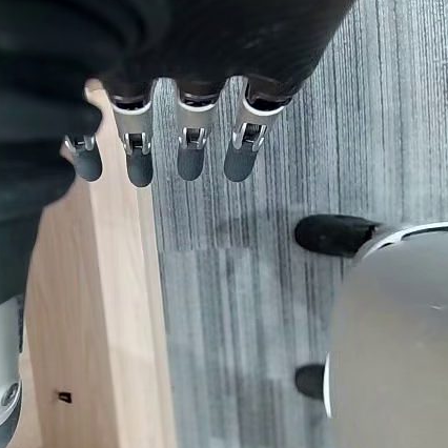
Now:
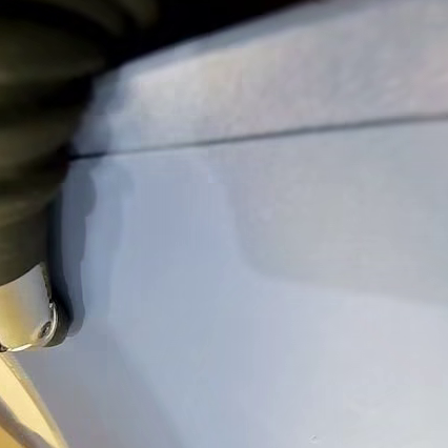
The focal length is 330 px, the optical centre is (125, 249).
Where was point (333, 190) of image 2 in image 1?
out of view
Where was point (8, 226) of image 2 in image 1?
on the gripper
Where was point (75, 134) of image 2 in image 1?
on the gripper
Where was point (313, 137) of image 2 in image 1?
out of view
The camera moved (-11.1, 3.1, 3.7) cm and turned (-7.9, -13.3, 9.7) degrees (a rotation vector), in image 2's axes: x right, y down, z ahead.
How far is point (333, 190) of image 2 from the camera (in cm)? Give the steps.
In image 1: out of view, so can't triangulate
Estimated depth ≈ 6.5 cm
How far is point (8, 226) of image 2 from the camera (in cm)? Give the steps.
In image 1: it moves with the camera, so can't triangulate
Estimated depth ≈ 8.8 cm
